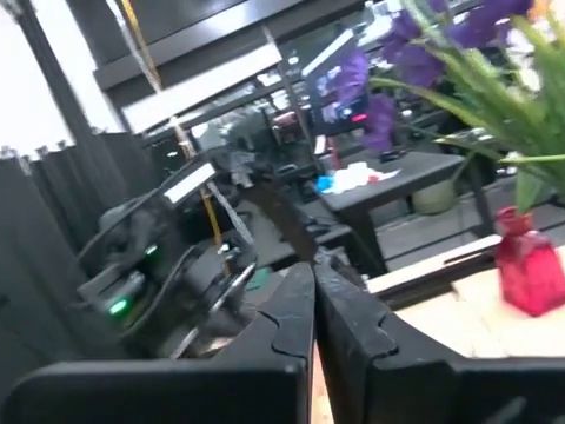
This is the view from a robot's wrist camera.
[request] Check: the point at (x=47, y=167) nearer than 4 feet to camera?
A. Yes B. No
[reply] B
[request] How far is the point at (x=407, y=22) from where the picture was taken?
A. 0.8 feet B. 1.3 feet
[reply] A
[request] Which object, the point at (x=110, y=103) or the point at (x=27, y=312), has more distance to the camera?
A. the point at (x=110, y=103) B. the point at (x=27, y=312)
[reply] A
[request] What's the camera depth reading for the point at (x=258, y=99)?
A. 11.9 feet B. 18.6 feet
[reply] A
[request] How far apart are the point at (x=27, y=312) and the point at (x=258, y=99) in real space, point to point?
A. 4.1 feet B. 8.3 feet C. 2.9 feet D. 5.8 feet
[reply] B
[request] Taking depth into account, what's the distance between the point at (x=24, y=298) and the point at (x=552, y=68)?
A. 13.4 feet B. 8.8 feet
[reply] B
